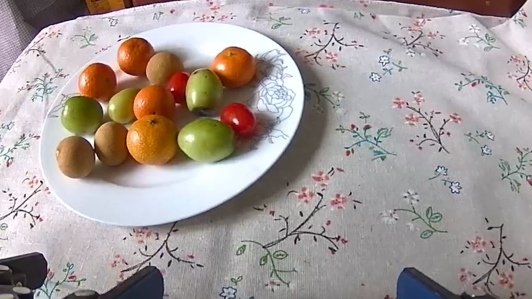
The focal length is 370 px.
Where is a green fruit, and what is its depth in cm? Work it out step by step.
Location: (205, 140)
Edge pixels: (205, 117), (205, 161)
Span in pixels = 161 - 117 = 44 px
Physical span ≈ 2.7 cm
Distance = focal length · physical span / span in pixels = 370 · 2.7 / 44 = 22.7 cm
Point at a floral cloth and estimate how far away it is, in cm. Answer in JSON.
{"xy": [493, 155], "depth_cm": 24.3}
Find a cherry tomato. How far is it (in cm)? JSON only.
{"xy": [235, 115], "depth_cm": 23.6}
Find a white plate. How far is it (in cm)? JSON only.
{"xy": [130, 193], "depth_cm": 22.4}
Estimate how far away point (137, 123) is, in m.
0.224
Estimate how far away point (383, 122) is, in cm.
26.2
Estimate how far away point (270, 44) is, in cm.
29.2
